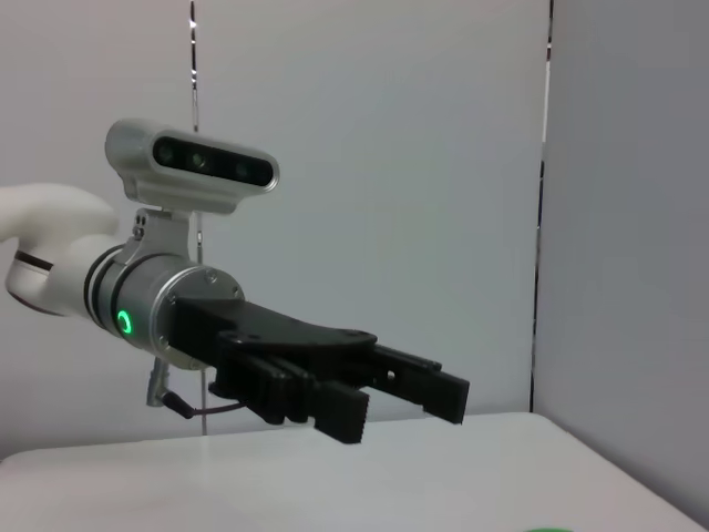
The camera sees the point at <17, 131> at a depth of six hundred sixty millimetres.
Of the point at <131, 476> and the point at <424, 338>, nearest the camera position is the point at <131, 476>.
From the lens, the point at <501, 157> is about seven hundred ninety-five millimetres away.
